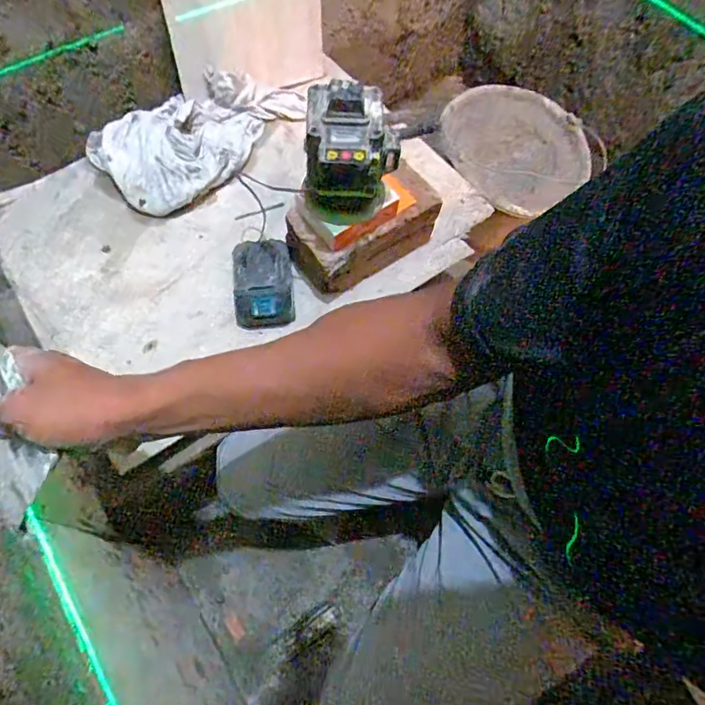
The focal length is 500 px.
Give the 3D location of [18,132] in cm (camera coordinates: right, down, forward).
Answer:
(-46.3, -30.6, 68.8)

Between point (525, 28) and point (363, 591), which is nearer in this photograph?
point (363, 591)

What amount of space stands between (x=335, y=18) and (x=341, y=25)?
24 millimetres

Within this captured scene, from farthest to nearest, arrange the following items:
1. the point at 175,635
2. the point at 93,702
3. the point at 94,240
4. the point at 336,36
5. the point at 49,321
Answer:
the point at 336,36 > the point at 94,240 > the point at 49,321 > the point at 175,635 > the point at 93,702

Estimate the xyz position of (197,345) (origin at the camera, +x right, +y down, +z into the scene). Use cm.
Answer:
(-19.7, -0.8, 63.1)

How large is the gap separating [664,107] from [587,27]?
22.4cm

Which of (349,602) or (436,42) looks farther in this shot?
(436,42)

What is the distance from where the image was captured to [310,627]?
2.421 feet

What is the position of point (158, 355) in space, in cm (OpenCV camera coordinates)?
(-24.3, 0.4, 62.1)

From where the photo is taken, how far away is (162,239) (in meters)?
0.707

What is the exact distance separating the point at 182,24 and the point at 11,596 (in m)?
0.711

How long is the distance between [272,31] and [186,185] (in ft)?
0.937

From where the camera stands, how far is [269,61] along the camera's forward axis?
30.65 inches

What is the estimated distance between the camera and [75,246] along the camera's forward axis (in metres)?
0.703

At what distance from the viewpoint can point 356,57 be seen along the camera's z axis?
1031 millimetres

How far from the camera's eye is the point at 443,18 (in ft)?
3.470

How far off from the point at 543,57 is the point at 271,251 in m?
0.750

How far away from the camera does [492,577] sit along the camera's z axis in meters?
0.535

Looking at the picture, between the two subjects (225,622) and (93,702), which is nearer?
(93,702)

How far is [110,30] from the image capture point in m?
0.665

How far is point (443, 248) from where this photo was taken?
0.722 metres

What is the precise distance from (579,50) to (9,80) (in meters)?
0.960

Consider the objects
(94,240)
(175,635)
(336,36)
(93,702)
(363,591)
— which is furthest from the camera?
(336,36)
